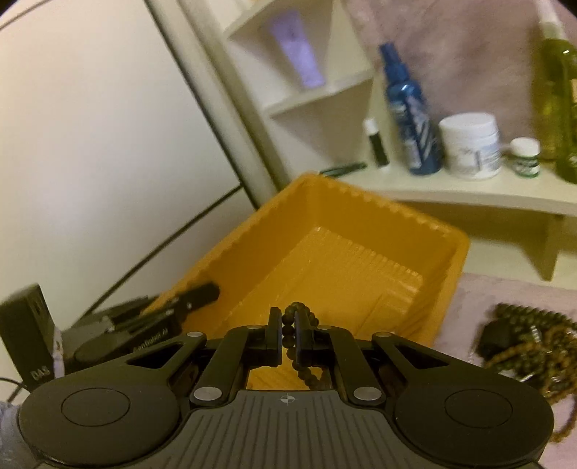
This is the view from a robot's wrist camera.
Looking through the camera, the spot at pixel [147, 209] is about 44.6 centimeters away.
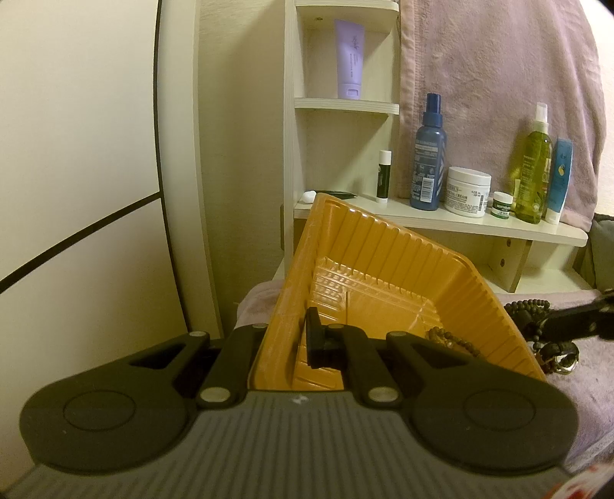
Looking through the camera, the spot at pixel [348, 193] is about 38.9 centimeters away.
